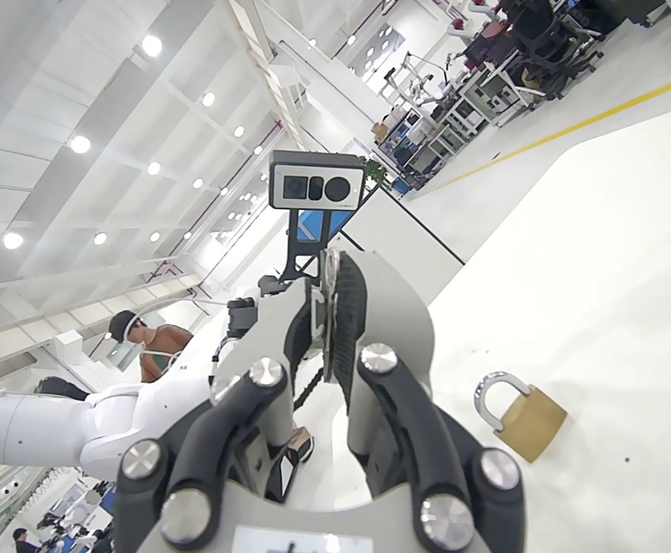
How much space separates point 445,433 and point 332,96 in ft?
17.63

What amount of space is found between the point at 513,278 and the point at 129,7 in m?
3.89

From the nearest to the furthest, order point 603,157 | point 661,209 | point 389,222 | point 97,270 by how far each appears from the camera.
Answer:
point 661,209 < point 603,157 < point 389,222 < point 97,270

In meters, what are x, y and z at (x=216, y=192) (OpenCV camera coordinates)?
(-2.168, -1.571, 6.250)

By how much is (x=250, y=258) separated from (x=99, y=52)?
3.65 m

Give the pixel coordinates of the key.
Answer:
(329, 290)

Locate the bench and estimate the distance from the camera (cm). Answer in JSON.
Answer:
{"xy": [638, 236], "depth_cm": 31.5}

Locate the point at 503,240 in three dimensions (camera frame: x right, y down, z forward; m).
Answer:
(0.247, -0.055, 0.545)

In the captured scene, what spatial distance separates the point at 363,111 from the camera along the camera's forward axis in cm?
491.7

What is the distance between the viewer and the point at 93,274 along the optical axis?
4.95m

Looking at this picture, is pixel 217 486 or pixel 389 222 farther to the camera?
pixel 389 222

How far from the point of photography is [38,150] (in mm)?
2989

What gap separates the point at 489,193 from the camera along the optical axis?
3411mm

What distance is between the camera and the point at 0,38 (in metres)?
2.25

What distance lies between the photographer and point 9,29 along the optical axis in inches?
88.90

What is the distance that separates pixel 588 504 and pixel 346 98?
530.8 centimetres

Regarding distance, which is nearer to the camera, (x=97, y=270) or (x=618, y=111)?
(x=618, y=111)

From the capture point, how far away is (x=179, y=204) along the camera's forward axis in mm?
5797

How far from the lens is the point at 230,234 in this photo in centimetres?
623.7
